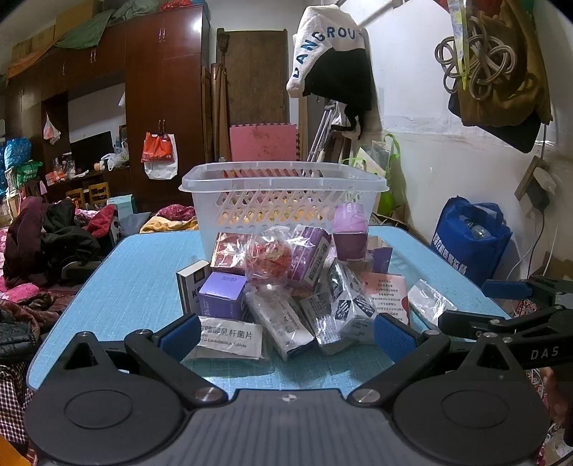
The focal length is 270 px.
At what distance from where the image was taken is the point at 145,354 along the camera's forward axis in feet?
0.248

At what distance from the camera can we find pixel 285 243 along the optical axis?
24.6cm

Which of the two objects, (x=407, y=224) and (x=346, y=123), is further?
(x=346, y=123)

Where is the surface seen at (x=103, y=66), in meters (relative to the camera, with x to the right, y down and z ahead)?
(-1.785, -1.835, 1.650)

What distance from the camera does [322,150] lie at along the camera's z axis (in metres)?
1.872

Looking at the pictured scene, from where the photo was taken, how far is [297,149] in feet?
9.167

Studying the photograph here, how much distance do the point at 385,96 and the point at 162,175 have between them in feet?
6.527

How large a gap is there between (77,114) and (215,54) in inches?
70.59

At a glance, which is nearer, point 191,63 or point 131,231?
point 131,231

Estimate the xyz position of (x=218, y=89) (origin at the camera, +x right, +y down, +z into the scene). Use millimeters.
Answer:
(-700, -1712, 2323)

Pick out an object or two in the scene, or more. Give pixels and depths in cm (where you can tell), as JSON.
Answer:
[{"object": "clear plastic basket", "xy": [282, 179]}, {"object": "purple box", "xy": [221, 294], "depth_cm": 23.5}, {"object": "blue table", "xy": [143, 258], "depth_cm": 38.9}, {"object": "wall", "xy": [447, 161], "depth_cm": 80.4}]

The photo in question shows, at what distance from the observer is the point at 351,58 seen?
1159mm

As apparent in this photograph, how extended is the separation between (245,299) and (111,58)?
289.7 cm

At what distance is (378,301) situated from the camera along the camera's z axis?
24.8 centimetres

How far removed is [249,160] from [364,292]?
2.752 m

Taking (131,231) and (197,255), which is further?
(131,231)

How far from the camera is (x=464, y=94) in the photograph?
0.427 metres

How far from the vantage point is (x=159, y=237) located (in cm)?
46.5
